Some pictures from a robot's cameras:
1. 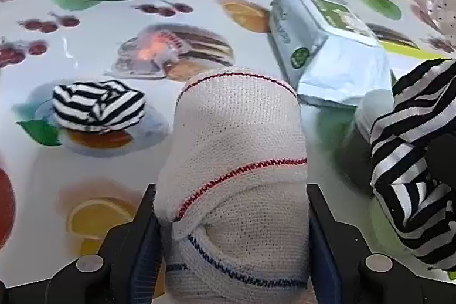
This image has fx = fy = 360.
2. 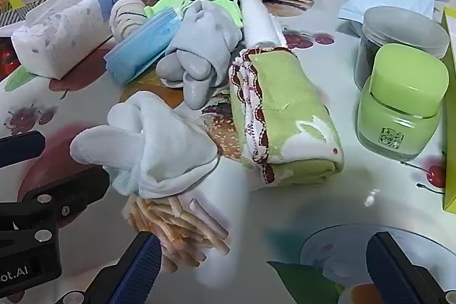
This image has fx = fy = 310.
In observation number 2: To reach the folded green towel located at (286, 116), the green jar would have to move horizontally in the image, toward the left.
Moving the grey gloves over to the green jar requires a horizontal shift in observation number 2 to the right.
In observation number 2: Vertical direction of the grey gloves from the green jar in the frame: up
